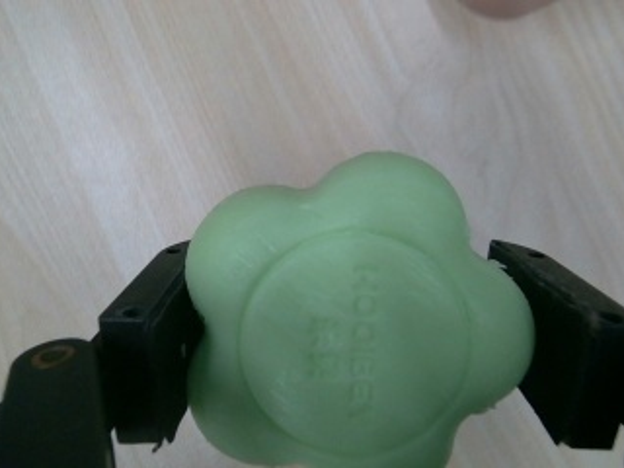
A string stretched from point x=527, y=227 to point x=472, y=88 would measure 5 cm.
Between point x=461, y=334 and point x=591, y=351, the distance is 2 cm.
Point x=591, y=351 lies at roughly 7 cm from the camera.
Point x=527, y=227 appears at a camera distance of 15 cm.
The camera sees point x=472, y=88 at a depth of 15 cm.
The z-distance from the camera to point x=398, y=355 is 6 cm.
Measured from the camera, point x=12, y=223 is 15 cm away.
